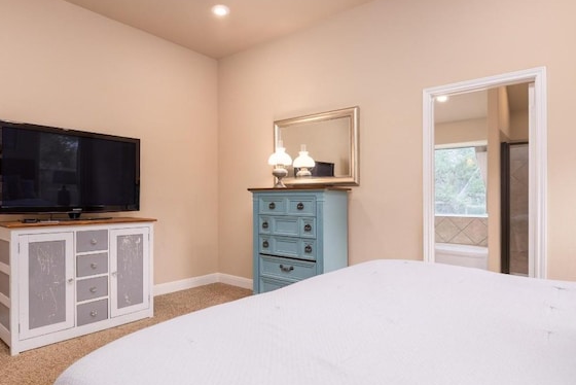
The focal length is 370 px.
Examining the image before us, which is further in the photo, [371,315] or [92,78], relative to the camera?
[92,78]

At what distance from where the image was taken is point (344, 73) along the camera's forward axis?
11.5ft

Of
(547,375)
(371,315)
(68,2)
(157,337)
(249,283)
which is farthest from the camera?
(249,283)

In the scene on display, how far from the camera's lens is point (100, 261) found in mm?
2813

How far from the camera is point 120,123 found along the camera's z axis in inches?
140

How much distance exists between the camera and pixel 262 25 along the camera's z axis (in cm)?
369

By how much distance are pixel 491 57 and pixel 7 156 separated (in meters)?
3.54

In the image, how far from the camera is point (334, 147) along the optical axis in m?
3.54

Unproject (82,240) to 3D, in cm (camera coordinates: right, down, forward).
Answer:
(-154, 36, 270)

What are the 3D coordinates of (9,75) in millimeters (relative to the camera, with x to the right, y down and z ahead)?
(-2195, -920, 2842)

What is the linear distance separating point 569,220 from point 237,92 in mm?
3349

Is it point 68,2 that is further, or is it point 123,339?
point 68,2

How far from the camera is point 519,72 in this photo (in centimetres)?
264

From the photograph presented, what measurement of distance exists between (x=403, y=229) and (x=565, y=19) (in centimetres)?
177

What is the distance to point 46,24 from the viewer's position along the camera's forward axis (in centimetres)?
305

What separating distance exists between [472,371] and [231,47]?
413 cm

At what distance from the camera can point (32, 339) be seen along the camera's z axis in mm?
2434

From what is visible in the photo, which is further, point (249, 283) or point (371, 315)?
point (249, 283)

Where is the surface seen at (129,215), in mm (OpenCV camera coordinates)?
(-1573, 229, 3595)

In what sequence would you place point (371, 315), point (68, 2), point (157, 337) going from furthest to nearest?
point (68, 2)
point (371, 315)
point (157, 337)

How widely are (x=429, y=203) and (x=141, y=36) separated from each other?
3.21 meters

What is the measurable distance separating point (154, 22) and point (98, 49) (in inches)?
23.6

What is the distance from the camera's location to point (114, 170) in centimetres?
322
